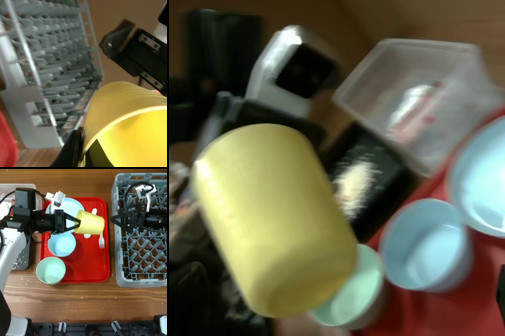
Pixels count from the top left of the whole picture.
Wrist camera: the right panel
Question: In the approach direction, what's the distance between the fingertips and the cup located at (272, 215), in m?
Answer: Still 0.043 metres.

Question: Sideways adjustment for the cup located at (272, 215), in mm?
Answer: It comes to 36 millimetres left.

